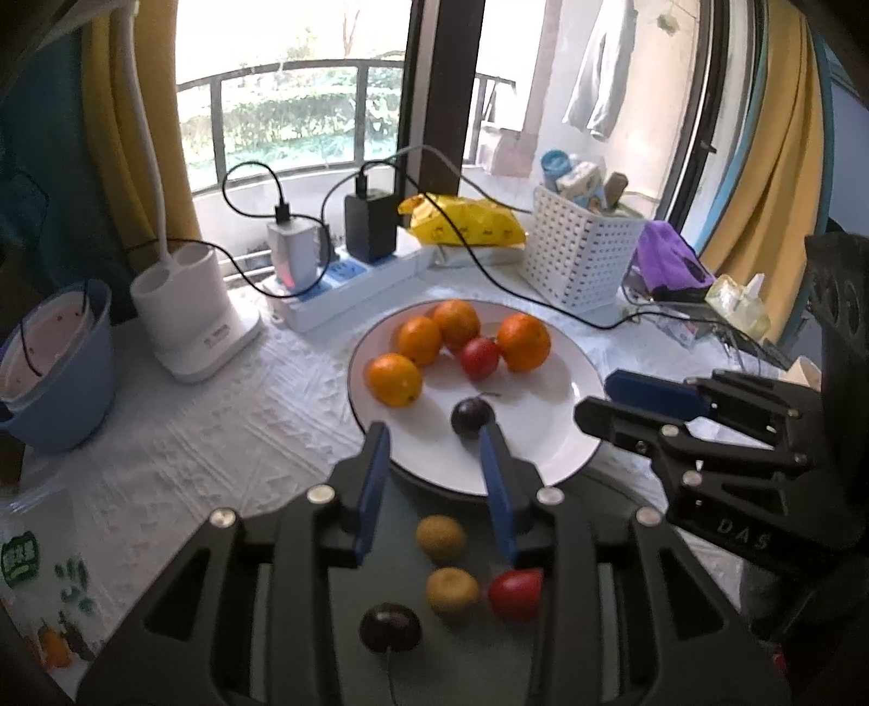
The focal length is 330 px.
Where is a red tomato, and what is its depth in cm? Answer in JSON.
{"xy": [514, 594], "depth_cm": 12.2}
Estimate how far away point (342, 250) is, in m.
0.34
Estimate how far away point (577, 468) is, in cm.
16.4
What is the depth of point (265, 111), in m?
1.18
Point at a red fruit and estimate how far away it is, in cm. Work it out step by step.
Position in the image: (481, 354)
Endpoints: (462, 368), (497, 348)
Apparent span = sqrt((497 - 462)^2 + (368 - 348)^2) = 40 px
Physical span ≈ 2.9 cm
Distance = focal length * physical span / apparent span = 330 * 2.9 / 40 = 23.9 cm
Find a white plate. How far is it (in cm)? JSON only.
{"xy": [535, 405], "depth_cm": 23.1}
